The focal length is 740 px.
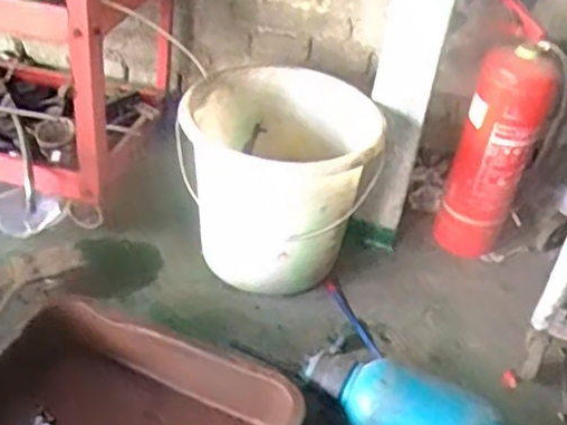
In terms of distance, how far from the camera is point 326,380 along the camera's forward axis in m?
1.022

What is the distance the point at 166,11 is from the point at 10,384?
742 millimetres

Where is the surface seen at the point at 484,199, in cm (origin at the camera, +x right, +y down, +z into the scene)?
(37.1, -2.5, 136.1)

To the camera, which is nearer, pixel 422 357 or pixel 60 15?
pixel 60 15

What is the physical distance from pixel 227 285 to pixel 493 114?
54.7 centimetres

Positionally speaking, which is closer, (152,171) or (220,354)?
(220,354)

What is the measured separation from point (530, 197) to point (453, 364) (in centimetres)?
46.2

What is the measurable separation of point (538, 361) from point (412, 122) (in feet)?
1.454

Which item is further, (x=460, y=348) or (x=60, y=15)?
(x=460, y=348)

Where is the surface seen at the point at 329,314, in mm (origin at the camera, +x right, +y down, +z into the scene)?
(79, 174, 1261)

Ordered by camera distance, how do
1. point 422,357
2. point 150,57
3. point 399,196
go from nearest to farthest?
point 422,357 → point 399,196 → point 150,57

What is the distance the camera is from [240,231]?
4.110 feet

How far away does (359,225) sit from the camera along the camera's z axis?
1.368m

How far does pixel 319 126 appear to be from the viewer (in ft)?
4.396

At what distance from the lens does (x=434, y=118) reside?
1460 millimetres

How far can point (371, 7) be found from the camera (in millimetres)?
1413

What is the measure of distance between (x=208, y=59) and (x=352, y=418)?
0.792 meters

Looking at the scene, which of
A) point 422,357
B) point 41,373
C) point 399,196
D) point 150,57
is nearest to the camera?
point 41,373

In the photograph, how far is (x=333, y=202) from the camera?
1.165 m

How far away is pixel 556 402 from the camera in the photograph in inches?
44.74

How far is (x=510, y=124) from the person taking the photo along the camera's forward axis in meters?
1.254

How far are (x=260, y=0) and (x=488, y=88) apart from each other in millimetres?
484

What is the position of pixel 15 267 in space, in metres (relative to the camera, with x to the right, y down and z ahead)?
(-0.413, 0.084, 1.137)
